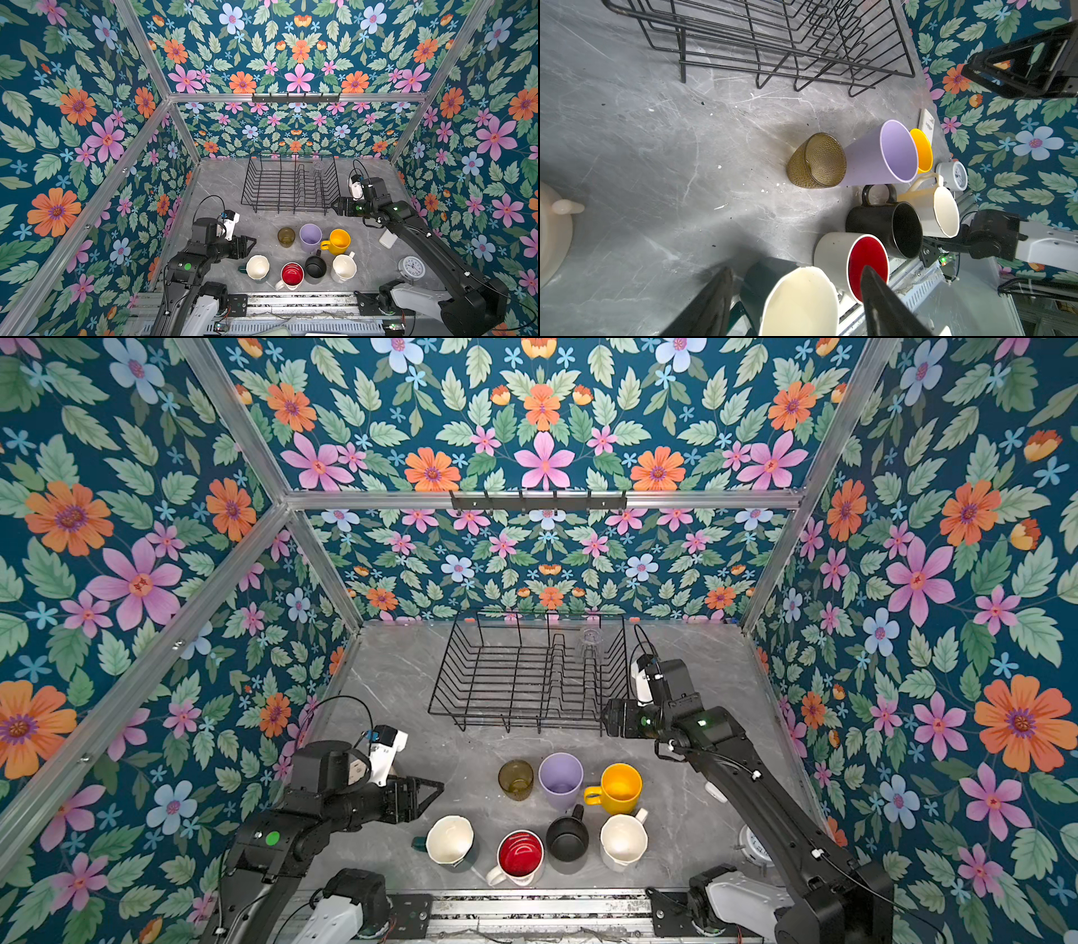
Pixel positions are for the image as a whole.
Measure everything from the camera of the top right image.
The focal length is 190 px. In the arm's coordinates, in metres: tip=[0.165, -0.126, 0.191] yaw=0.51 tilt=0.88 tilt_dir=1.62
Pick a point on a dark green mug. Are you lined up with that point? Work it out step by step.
Dark green mug: at (772, 279)
Going straight down, the gripper lands at: (729, 249)
Error right in the picture ≈ 0.024 m
Error up in the picture ≈ -0.019 m
Picture right, in the arm's axes = (cos(yaw), sin(yaw)) = (cos(0.51), sin(0.51)) = (0.873, 0.488)
Picture up, in the arm's axes = (-sin(yaw), cos(yaw)) = (-0.488, 0.873)
Move = error right × picture right + error up × picture up = 0.024 × (0.873, 0.488) + (-0.019) × (-0.488, 0.873) = (0.030, -0.005) m
New position = tip + move = (0.165, -0.126) + (0.030, -0.005) = (0.195, -0.131) m
Distance to move = √(0.030² + (-0.005)²) = 0.030 m
Lined up (within 0.02 m)? 0.030 ≥ 0.02, so no
